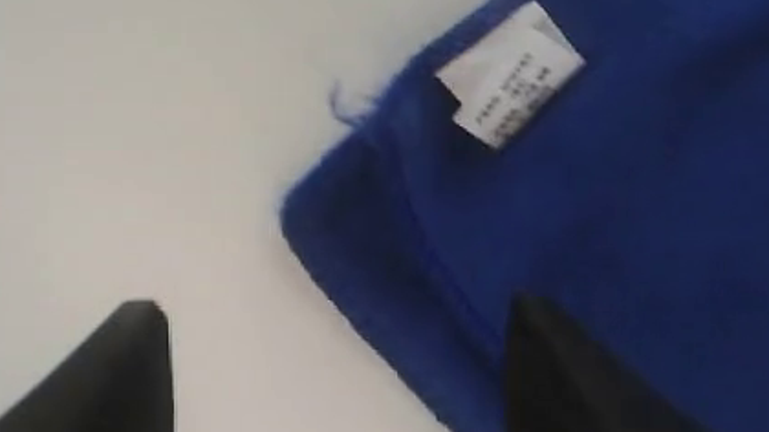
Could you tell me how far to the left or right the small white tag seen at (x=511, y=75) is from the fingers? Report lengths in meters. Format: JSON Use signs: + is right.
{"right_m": 0.039}
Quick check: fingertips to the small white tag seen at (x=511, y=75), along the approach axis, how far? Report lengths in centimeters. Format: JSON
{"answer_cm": 8.8}
